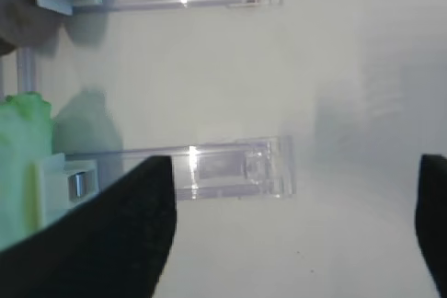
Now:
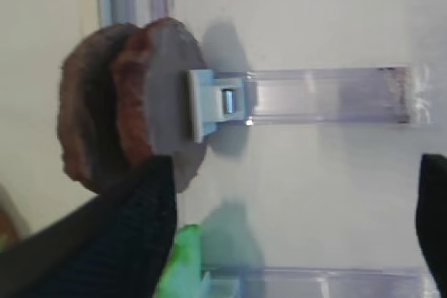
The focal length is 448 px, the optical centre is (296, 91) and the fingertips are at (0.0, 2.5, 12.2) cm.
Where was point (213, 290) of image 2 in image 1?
[67, 168]
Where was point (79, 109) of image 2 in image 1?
out of view
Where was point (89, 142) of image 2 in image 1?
out of view
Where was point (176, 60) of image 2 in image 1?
out of view
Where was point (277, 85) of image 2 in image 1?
out of view
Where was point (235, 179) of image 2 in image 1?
[95, 68]
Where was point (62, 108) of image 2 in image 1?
out of view
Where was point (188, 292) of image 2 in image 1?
[26, 151]
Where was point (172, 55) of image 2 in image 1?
out of view
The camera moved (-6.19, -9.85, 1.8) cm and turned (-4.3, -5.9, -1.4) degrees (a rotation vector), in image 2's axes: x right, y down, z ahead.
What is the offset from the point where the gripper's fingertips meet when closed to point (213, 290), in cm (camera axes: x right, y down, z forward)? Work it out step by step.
In image 1: (67, 168)
Lens distortion: small
Without the rotation = (67, 168) rotated by (4.3, 5.9, 1.4) degrees = (123, 126)
Parallax in y = 126 − 290 = -164 px
Pixels from centre = 126 − 91 = 35 px
Depth = (focal length × move down − pixels from centre × move ahead) ÷ parallax = (448 × (-9.85) − 35 × 1.8) ÷ (-164) = (-4412.8 − 63) ÷ (-164) = -4475.8 ÷ (-164) = 27.3 cm
Right of the camera = (x − centre x) × depth ÷ focal length = (213 − 296) × 27.3 ÷ 448 = -5.1 cm
Down from the camera = (y − centre y) × depth ÷ focal length = (290 − 91) × 27.3 ÷ 448 = 12.1 cm
From the fingertips = (right, down, depth) − fingertips = (-5.1, 12.1, 27.3) − (0.0, 2.5, 12.2) = (-5.1, 9.6, 15.1) cm
Between the fingers? no
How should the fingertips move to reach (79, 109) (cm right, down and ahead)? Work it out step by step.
In image 1: out of view, so can't triangulate
Depth by eye ≈ 20.5 cm
Right of the camera = (x − centre x) × depth ÷ focal length = (79 − 296) × 20.5 ÷ 448 = -9.9 cm
Down from the camera = (y − centre y) × depth ÷ focal length = (109 − 91) × 20.5 ÷ 448 = 0.8 cm
From the fingertips = (right, down, depth) − fingertips = (-9.9, 0.8, 20.5) − (0.0, 2.5, 12.2) = (-9.9, -1.7, 8.3) cm
Between the fingers? no
